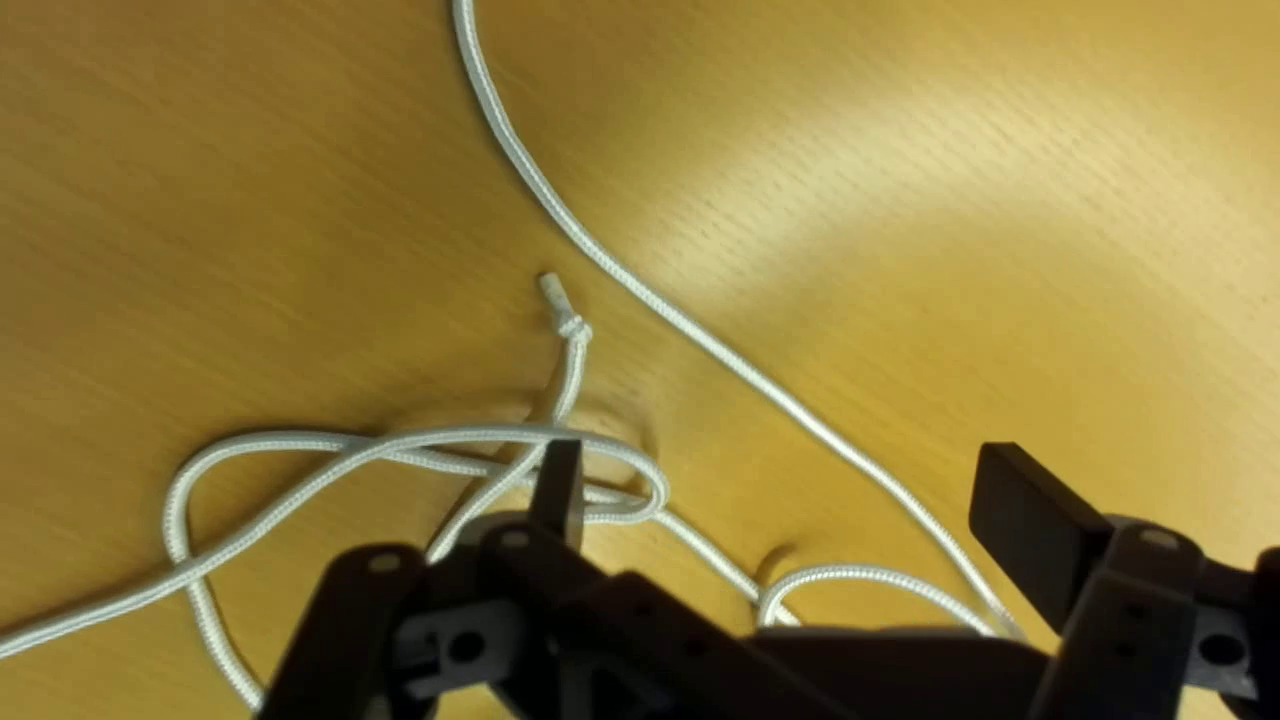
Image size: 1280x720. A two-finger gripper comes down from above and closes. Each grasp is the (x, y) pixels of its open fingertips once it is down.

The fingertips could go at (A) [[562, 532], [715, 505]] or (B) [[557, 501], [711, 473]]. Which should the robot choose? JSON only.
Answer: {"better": "B", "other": "slips"}

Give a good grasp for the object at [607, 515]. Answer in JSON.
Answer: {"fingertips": [[600, 484], [677, 472]]}

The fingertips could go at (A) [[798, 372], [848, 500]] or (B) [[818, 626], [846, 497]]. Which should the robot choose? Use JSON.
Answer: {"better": "B", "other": "misses"}

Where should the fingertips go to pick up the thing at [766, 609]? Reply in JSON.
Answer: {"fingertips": [[796, 533], [828, 593]]}

